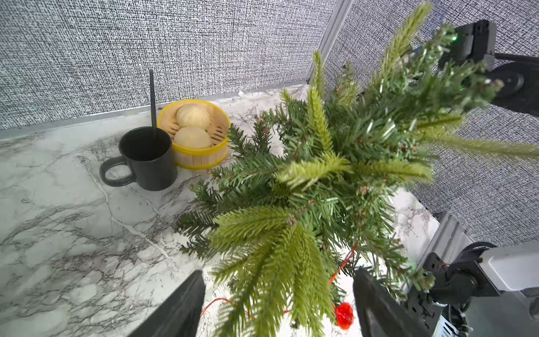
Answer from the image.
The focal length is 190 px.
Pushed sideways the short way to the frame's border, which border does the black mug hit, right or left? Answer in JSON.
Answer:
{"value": "left"}
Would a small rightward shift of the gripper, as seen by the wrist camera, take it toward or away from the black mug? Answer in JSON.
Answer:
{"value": "away from"}
